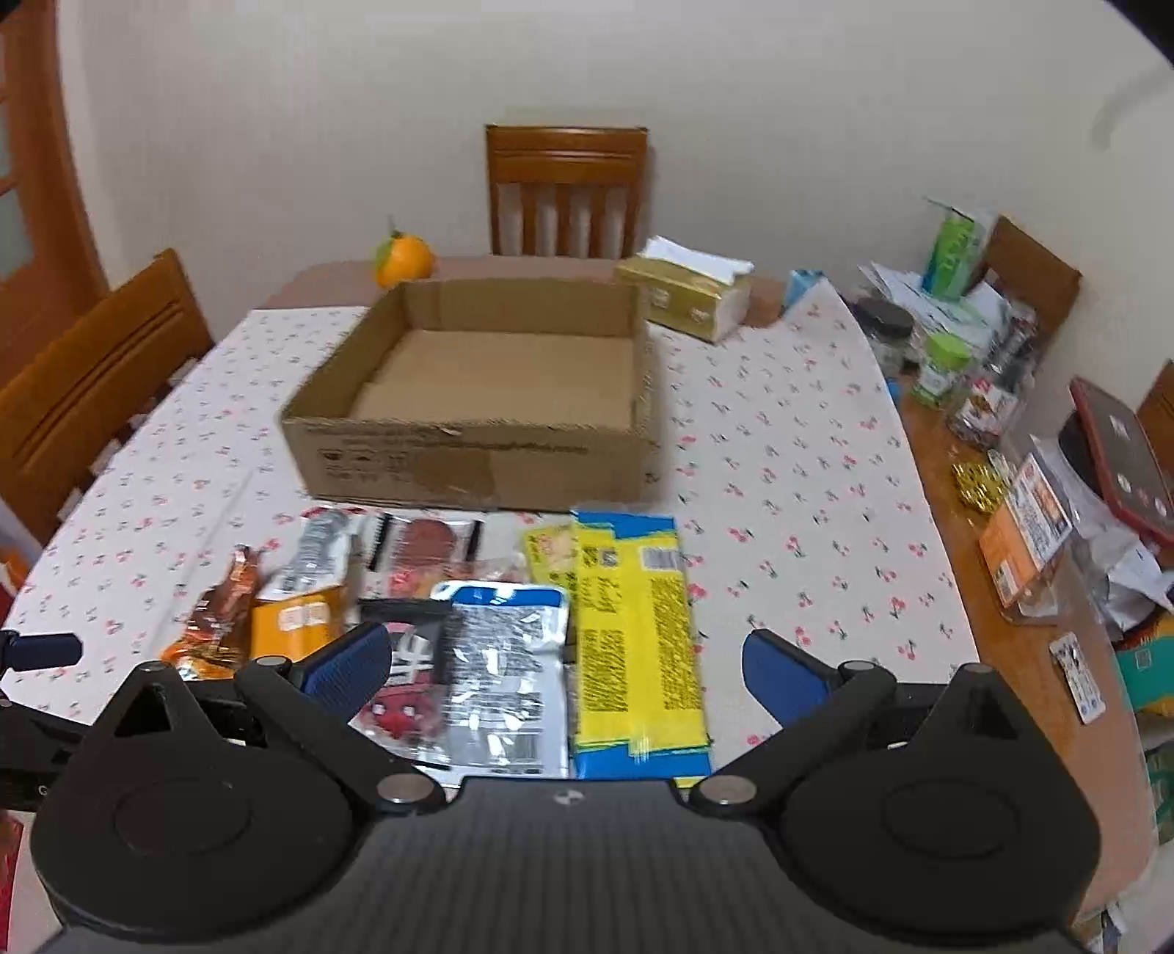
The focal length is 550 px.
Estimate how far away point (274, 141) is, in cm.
109.7
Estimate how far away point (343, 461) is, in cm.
35.6
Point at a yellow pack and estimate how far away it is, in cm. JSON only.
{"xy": [637, 677], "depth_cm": 26.8}
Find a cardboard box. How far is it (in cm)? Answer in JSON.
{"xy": [467, 392], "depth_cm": 46.8}
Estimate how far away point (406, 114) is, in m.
1.064
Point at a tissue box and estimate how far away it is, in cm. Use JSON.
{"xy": [690, 303], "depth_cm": 54.1}
